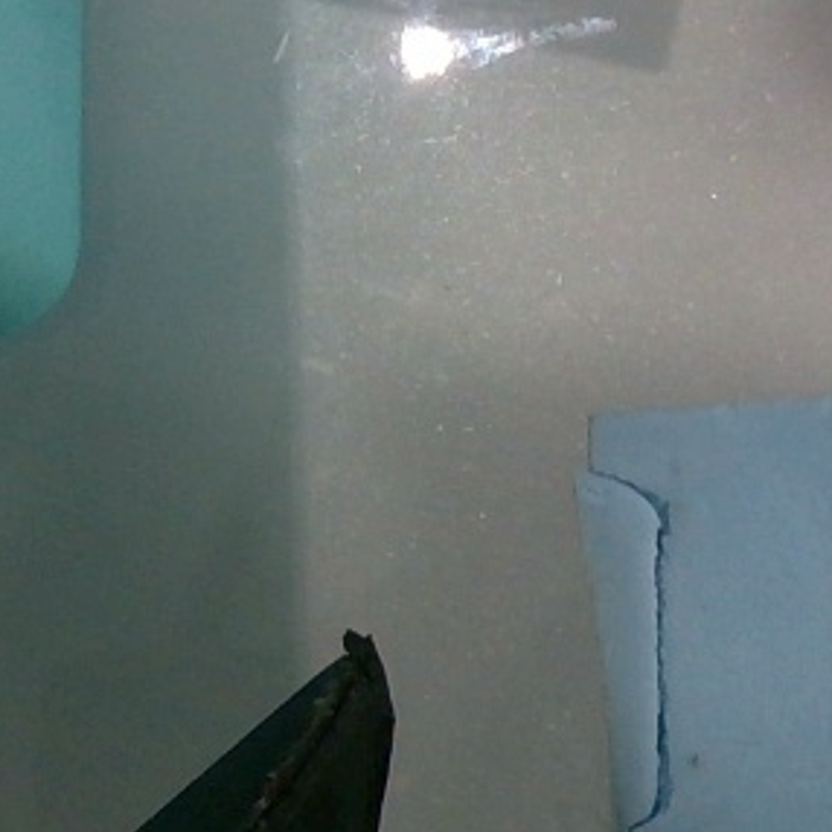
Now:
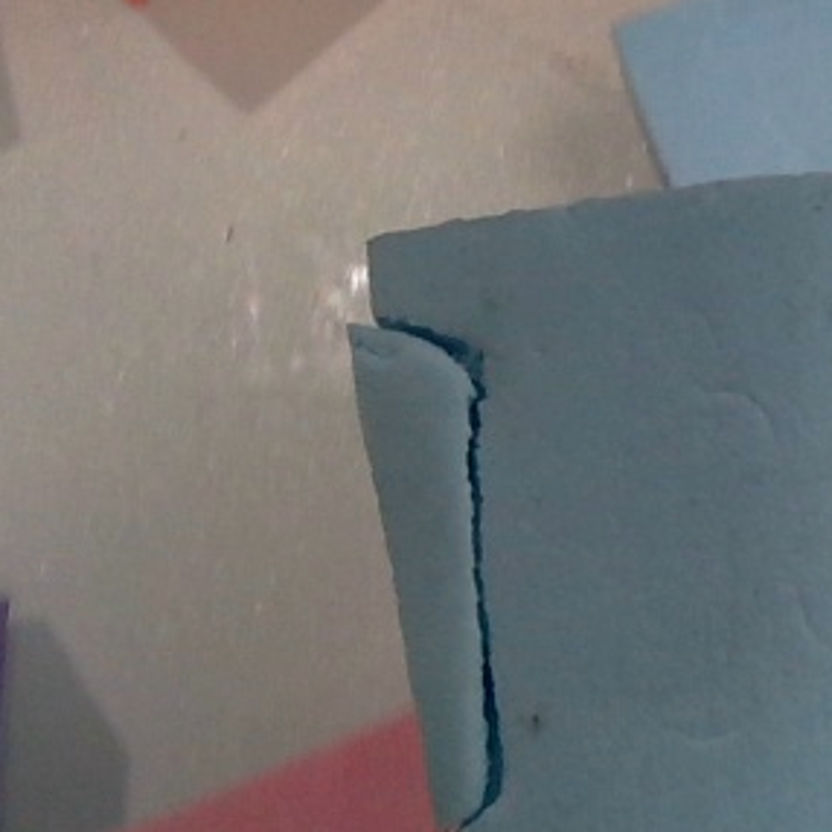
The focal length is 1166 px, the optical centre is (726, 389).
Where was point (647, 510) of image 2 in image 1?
moved
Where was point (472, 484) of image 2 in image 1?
moved
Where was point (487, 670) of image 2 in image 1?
moved
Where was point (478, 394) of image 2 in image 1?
moved
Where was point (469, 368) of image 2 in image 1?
moved
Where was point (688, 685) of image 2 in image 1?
moved
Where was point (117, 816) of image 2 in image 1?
out of view
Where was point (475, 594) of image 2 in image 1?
moved
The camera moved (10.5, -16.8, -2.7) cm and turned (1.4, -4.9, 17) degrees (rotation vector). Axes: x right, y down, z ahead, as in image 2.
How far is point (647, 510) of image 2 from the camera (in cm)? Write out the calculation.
Match in image 1: it moved, so can't triangulate
Estimated depth: about 6.3 cm
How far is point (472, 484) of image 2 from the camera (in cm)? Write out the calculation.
Match in image 1: it moved, so can't triangulate
Estimated depth: about 6.3 cm
